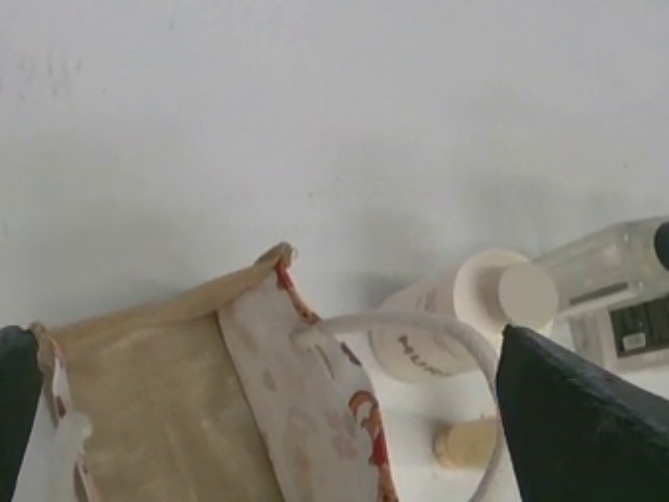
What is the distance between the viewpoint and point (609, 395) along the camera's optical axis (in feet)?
0.357

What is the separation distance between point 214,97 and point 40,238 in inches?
6.71

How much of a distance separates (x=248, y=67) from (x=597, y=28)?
0.351m

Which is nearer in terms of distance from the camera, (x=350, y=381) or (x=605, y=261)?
(x=350, y=381)

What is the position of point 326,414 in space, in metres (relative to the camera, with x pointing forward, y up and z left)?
(0.434, -0.092, 0.005)

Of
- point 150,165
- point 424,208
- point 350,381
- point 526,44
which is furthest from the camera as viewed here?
point 526,44

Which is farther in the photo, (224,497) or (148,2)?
(148,2)

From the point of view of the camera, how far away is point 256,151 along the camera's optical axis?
0.581 meters

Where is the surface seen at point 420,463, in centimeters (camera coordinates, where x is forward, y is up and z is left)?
(56.1, -15.3, -6.1)

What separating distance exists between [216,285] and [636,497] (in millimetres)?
317

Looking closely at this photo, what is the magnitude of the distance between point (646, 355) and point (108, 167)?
1.329 ft

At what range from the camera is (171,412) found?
1.661 ft

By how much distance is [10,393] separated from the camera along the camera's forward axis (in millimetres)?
128

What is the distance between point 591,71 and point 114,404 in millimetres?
515

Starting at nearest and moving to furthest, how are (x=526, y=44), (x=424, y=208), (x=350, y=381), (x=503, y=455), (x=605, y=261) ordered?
(x=503, y=455), (x=350, y=381), (x=605, y=261), (x=424, y=208), (x=526, y=44)

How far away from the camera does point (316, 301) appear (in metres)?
0.566

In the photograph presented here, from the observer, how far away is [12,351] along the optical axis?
129mm

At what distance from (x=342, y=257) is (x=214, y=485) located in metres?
0.189

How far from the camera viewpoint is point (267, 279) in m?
0.417

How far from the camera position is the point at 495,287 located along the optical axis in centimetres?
46.6

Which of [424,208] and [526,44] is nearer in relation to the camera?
[424,208]

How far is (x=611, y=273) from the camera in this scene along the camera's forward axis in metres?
0.477

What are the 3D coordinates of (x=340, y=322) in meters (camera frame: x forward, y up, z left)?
(0.413, -0.038, -0.002)
